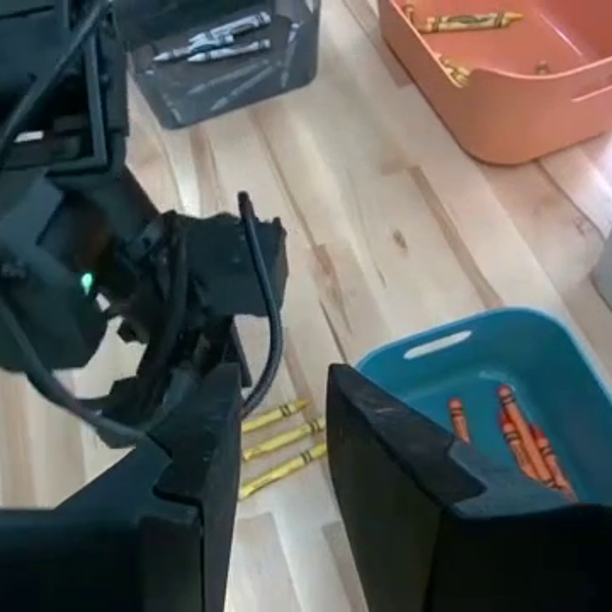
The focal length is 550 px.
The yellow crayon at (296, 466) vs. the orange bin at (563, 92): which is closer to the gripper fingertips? The yellow crayon
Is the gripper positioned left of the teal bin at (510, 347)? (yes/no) Yes
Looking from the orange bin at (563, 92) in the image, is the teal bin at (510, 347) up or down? Down
